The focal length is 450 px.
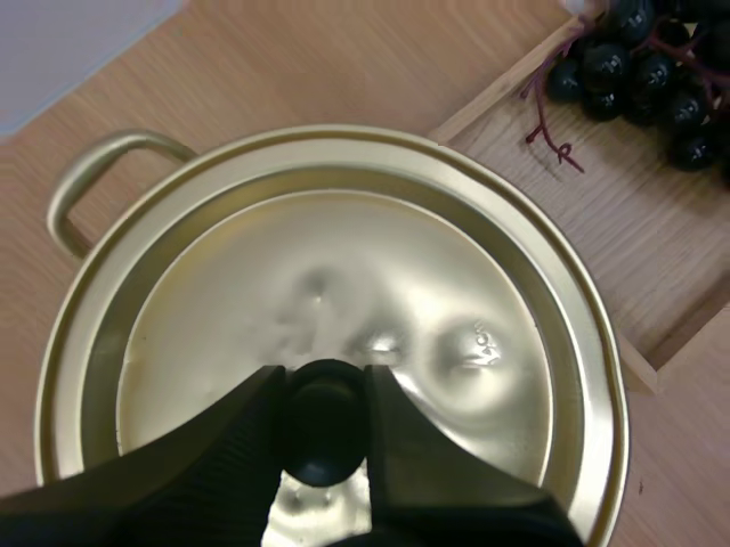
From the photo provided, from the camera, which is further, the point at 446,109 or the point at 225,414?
the point at 446,109

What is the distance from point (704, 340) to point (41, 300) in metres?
0.32

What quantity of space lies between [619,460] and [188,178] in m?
0.16

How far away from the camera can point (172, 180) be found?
14.2 cm

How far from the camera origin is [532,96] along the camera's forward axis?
0.753 feet

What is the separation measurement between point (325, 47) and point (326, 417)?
203mm

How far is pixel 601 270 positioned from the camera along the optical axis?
22.2 centimetres

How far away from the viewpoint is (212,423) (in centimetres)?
8.6

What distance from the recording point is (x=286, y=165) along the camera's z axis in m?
0.14

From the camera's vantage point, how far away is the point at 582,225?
0.22 metres

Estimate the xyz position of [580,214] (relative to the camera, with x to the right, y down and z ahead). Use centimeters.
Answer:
(10.5, -2.9, 22.4)

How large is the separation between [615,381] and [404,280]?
0.07 m

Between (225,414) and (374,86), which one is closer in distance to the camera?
(225,414)

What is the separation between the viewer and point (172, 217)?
0.468 ft

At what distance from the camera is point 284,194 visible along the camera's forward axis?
15.0 cm

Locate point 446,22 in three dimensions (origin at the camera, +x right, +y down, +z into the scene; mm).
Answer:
(40, -138, 242)

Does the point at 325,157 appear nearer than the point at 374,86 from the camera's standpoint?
Yes
